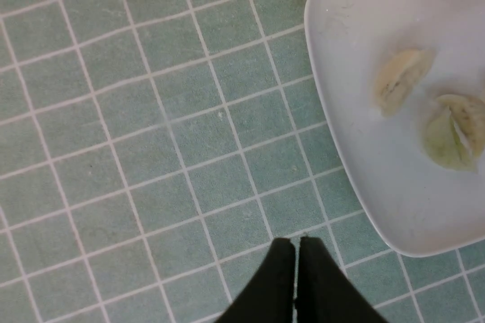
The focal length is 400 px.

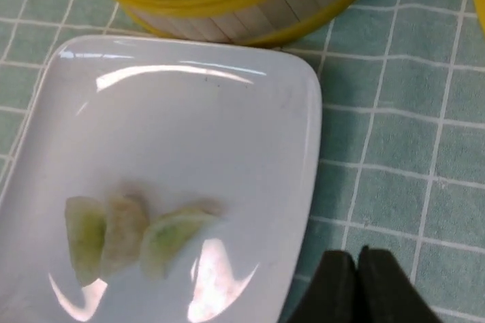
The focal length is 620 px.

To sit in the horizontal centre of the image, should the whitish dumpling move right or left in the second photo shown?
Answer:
right
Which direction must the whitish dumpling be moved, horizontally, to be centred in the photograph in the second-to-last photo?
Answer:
left
